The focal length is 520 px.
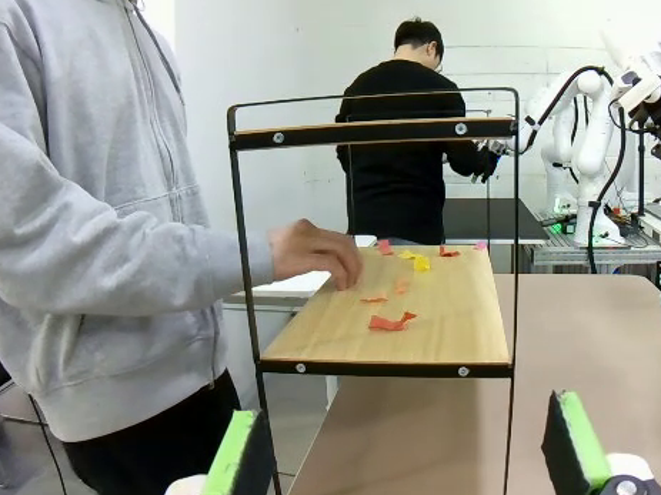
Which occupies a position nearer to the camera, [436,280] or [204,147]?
[436,280]

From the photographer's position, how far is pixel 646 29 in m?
0.730

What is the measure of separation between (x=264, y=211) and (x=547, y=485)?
2577 mm

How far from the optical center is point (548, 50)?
3.244 metres

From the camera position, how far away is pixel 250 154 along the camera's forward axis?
2.712 meters

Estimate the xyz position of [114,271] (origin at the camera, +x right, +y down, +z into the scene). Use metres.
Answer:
(-0.189, 0.020, 0.428)

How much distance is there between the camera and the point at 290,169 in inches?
132.84

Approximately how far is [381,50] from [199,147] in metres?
1.894

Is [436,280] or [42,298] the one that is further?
[436,280]

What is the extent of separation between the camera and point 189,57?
2.046m

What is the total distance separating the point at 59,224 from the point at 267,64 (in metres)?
2.773

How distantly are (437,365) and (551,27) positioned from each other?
3.580m

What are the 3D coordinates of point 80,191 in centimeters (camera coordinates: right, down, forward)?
(-23.0, -5.1, 43.7)

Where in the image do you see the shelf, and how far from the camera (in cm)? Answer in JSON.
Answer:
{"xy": [387, 321], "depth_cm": 46.4}

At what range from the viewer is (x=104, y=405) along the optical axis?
518 millimetres

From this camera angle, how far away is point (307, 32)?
3595mm

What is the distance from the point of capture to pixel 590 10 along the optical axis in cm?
309.2

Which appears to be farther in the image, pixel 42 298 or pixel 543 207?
pixel 543 207
